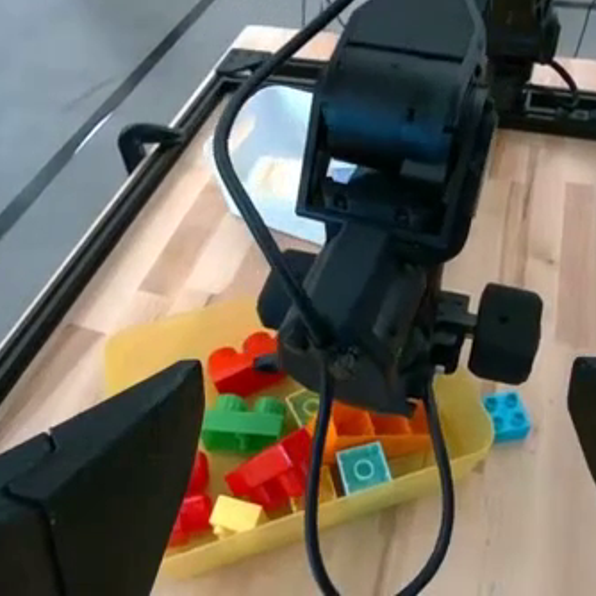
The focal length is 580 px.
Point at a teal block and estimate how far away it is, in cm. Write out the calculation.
Position in the image: (363, 464)
Endpoints: (339, 474), (385, 461)
Span in the image = √((385 − 339)² + (474 − 461)²) = 48 px
Actual span ≈ 3.4 cm
Distance from the camera = focal length × actual span / span in the image = 580 × 3.4 / 48 = 41.1 cm
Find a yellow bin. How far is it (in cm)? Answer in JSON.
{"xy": [184, 336], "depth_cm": 48.2}
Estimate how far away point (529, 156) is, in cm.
67.5
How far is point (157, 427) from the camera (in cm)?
8.4
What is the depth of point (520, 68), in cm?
65.4
